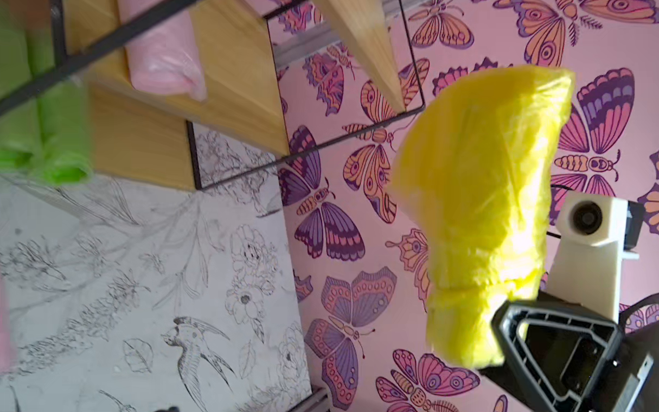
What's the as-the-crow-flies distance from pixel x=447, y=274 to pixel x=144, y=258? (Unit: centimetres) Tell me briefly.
Best guess: 42.2 cm.

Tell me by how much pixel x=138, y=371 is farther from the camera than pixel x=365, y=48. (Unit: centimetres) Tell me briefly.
By about 10.5 cm.

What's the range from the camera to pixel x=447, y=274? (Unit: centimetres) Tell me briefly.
That's 18.0 cm.

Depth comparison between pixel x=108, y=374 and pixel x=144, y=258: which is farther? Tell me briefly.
Pixel x=144, y=258 is further away.

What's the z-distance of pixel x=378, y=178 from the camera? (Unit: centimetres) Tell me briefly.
It's about 79.0 cm away.

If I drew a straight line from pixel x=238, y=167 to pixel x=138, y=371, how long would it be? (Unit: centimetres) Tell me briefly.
37.8 cm or so.

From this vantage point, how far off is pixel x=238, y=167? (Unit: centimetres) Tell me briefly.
Roughly 71.6 cm from the viewpoint.

